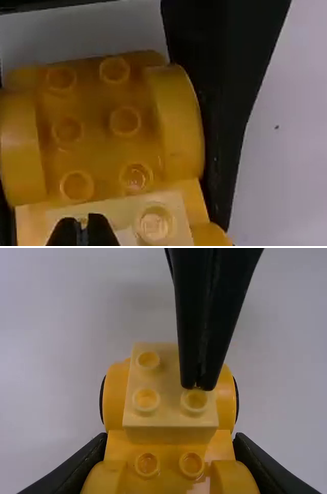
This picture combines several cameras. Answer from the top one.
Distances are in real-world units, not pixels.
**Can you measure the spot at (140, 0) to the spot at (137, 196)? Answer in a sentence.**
From the spot at (140, 0) to the spot at (137, 196) it is 10.1 centimetres.

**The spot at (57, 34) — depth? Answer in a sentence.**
The distance from the camera to the spot at (57, 34) is 17.8 centimetres.

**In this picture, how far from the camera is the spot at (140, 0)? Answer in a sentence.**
The picture puts the spot at (140, 0) at a depth of 19.0 centimetres.

